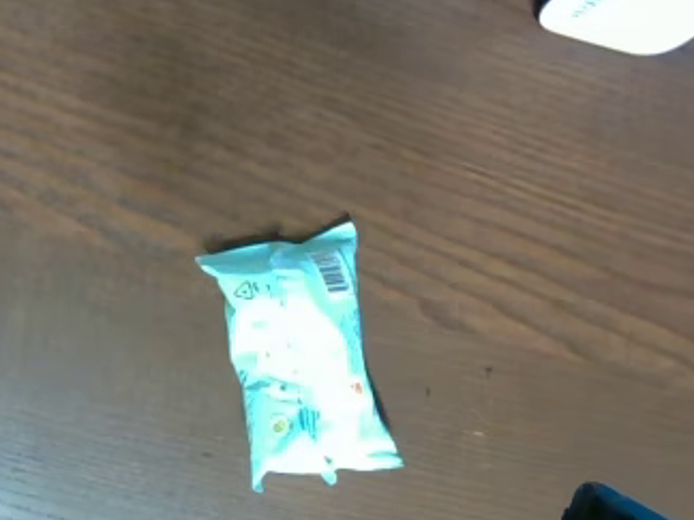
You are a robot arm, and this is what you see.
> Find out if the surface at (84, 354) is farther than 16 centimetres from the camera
Yep
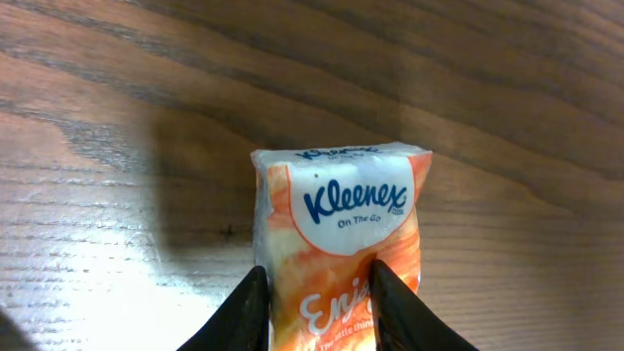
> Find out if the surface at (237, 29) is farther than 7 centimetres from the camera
Yep
